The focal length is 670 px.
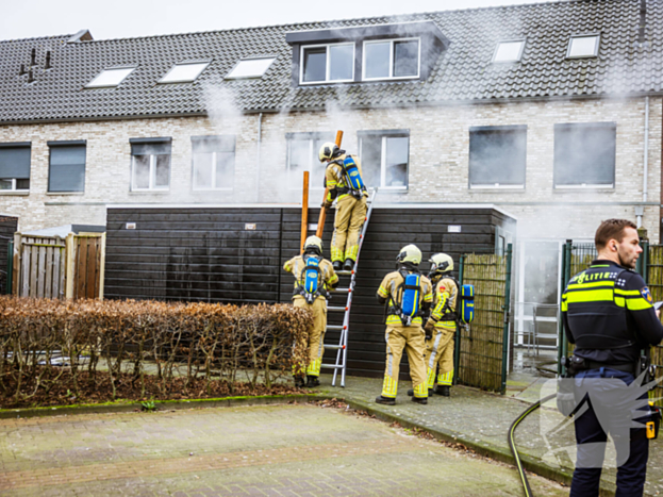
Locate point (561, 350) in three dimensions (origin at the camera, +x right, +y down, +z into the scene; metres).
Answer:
(3.05, 1.35, 8.93)

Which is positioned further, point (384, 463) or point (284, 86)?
point (284, 86)

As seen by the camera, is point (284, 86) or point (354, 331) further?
point (284, 86)

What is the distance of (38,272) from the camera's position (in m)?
14.6

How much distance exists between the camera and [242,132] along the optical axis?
19401mm

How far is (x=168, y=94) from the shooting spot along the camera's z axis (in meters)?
20.7

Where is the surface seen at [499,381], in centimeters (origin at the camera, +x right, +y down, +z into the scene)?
(242, 192, 971)

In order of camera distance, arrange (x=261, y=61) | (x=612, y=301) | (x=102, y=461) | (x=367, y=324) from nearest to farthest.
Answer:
1. (x=612, y=301)
2. (x=102, y=461)
3. (x=367, y=324)
4. (x=261, y=61)

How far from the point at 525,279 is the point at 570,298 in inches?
513

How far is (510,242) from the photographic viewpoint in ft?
42.2

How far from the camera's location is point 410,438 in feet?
22.9

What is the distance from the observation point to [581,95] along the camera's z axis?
16.4 metres

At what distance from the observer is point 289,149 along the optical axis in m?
19.0

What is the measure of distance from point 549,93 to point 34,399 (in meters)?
13.7

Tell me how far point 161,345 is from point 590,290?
17.9ft

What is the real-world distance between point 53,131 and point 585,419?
20593mm

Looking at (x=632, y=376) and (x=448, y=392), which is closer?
(x=632, y=376)

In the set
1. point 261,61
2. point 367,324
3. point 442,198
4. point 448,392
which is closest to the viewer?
point 448,392

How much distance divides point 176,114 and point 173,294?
890cm

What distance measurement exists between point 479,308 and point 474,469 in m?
4.66

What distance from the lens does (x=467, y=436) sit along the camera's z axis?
6.77m

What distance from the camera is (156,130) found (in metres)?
20.3

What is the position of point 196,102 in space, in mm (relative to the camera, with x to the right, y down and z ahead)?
(-3980, -4294, 19875)
